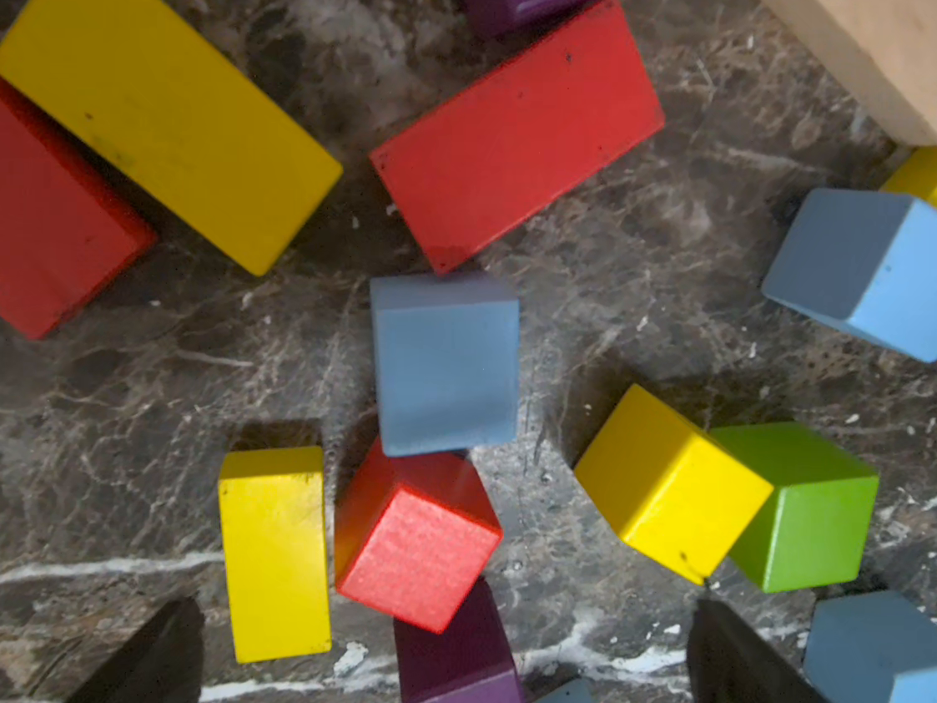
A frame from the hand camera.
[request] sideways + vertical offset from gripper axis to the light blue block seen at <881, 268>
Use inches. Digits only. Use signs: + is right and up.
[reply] 3.9, 1.6
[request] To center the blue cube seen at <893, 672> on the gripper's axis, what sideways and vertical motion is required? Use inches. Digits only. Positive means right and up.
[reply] 5.2, -3.0
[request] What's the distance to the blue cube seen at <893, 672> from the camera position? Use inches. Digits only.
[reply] 6.5
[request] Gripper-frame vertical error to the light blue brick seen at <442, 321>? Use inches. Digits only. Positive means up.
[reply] 1.4
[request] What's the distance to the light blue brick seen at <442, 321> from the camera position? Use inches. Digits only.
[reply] 4.4
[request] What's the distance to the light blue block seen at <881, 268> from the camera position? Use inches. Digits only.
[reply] 5.0
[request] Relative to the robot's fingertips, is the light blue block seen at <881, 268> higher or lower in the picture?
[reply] higher
